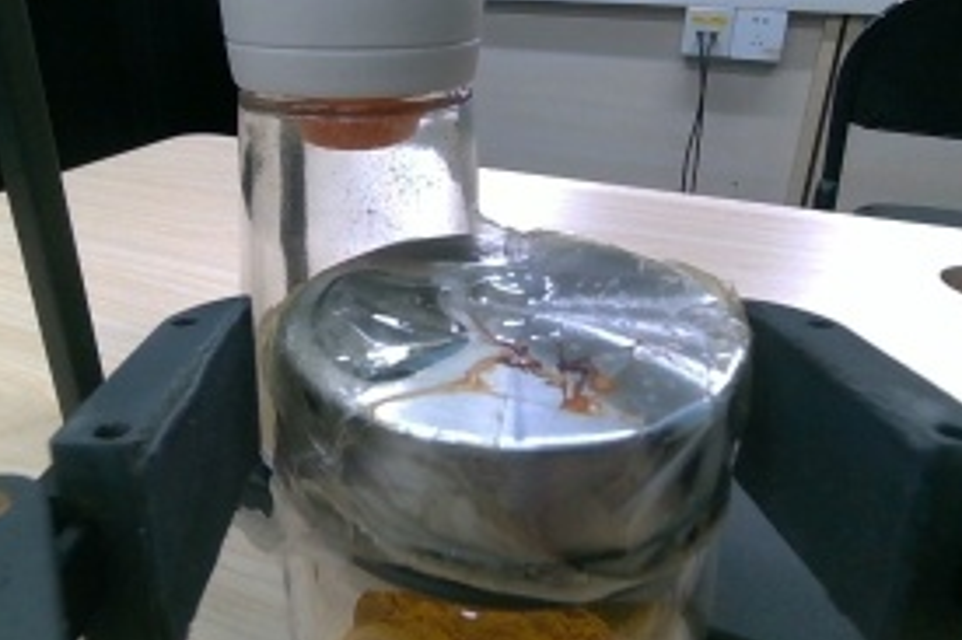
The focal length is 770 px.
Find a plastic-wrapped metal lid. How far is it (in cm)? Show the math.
Pixel: (505, 365)
Edges: (268, 373), (731, 446)
Size in the image = sqrt((731 - 268)^2 + (446 - 373)^2) = 469 px
Physical size: about 4.7 cm
Distance from the camera = focal length * physical size / size in the image = 770 * 4.7 / 469 = 7.7 cm
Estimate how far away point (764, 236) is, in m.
0.424
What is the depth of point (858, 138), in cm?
128.1
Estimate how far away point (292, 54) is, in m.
0.140
